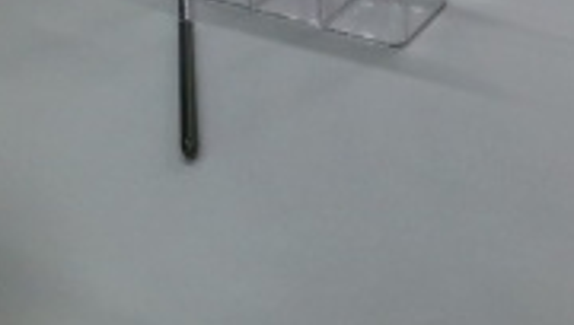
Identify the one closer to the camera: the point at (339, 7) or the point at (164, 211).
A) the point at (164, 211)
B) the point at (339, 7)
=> A
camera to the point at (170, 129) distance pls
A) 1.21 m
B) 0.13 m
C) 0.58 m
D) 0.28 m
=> D
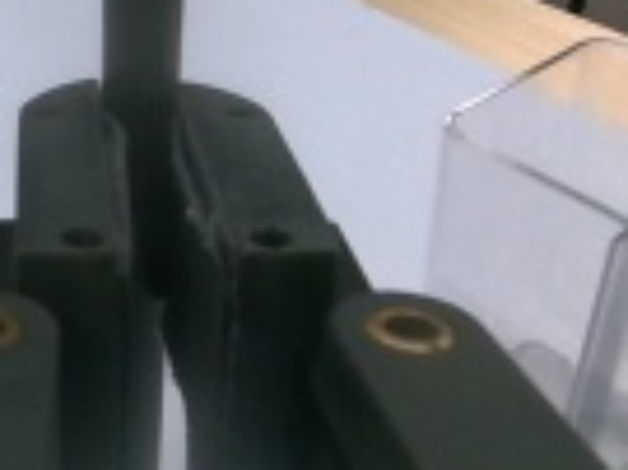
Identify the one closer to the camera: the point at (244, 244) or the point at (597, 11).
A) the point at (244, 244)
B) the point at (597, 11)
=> A
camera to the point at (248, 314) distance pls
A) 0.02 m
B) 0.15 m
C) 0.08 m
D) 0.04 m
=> C
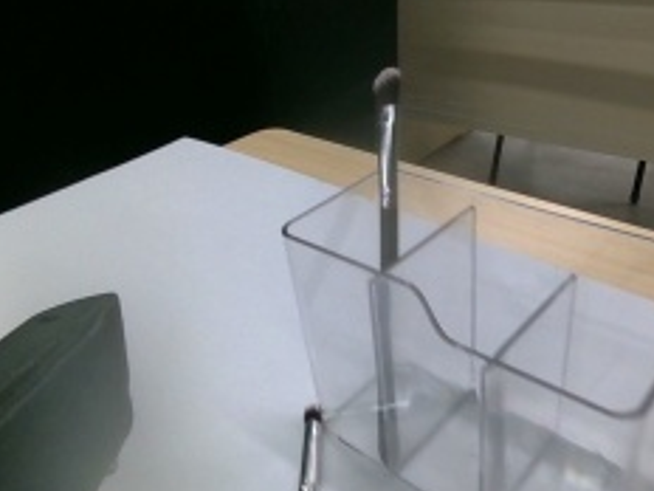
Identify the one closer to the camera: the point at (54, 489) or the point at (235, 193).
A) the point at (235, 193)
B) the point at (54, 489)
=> B
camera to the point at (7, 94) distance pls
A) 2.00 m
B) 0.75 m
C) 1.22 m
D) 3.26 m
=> B
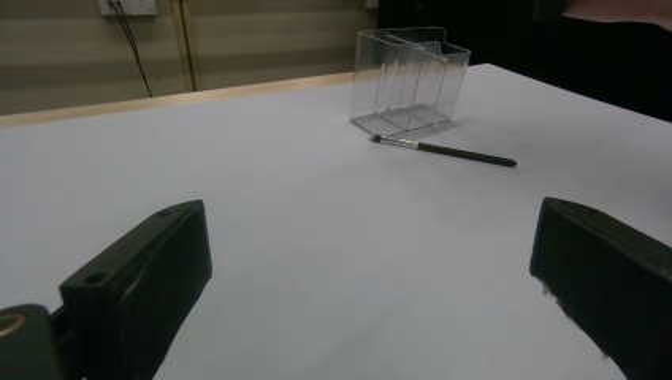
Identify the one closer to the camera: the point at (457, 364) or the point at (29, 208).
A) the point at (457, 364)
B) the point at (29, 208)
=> A
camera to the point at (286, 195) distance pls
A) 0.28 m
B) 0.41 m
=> A
